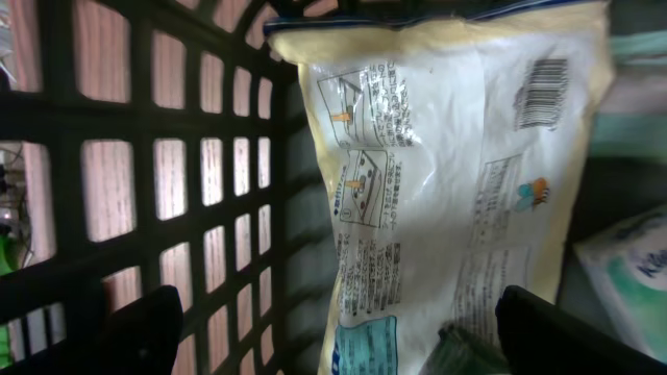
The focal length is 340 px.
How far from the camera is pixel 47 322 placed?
7.5 cm

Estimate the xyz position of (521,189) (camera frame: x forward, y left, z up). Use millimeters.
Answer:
(139, -76, 0)

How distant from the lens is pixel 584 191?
17.3 cm

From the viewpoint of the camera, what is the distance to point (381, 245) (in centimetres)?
13.4

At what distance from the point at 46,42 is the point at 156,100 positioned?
29mm

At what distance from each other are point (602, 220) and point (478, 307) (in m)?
0.084

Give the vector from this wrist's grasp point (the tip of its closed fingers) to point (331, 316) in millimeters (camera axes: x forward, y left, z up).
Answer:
(66, 1, -28)

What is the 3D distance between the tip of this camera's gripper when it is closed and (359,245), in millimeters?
44

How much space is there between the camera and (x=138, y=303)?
0.267ft

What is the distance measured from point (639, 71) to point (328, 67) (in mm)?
150

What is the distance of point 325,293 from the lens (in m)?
0.205

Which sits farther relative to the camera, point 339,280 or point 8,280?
point 339,280

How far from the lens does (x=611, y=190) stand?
17.2 centimetres

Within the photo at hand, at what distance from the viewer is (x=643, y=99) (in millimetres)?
153

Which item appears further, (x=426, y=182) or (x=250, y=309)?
(x=250, y=309)

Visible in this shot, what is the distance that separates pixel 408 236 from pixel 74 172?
0.107 metres

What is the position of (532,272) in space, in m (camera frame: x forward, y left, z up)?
(0.160, -0.093, -0.040)

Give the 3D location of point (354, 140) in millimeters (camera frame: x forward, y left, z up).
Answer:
(132, -7, 19)

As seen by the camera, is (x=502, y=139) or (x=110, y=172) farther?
(x=502, y=139)

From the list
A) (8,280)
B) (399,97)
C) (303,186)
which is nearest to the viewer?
(8,280)

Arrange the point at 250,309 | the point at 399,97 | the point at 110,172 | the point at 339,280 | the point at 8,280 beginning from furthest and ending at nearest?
the point at 250,309
the point at 339,280
the point at 399,97
the point at 110,172
the point at 8,280

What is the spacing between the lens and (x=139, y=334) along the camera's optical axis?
7.8cm

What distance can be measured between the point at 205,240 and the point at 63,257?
0.052 metres

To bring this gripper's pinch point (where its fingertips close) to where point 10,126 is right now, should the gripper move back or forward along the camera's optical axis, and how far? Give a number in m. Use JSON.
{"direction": "back", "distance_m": 0.029}

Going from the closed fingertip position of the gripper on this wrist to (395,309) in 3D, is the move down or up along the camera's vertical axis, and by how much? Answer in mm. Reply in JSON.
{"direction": "down", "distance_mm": 20}

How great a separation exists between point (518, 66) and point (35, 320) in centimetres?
15.5

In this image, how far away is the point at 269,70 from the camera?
16.1 centimetres
